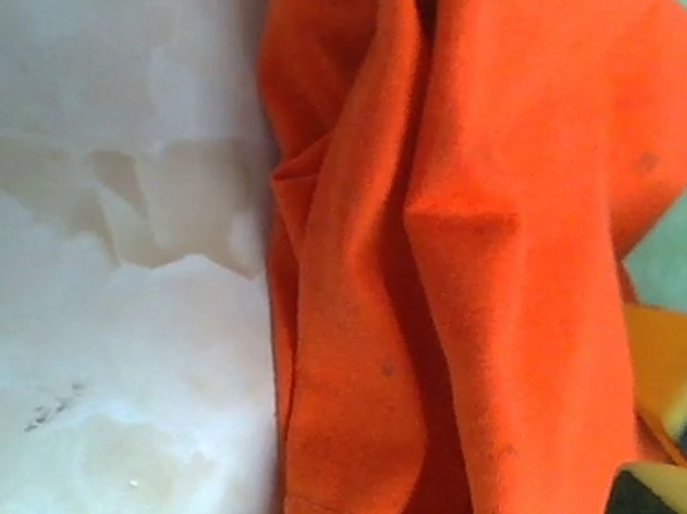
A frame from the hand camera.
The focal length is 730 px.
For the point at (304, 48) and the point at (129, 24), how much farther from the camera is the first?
21 mm

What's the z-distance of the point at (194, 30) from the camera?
143 mm

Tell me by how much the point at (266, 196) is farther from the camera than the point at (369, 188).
25 mm

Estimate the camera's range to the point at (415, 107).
132 mm

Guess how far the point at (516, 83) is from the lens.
138 mm

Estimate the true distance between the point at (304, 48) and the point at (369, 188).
38 mm

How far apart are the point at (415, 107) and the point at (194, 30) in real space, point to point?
48 mm

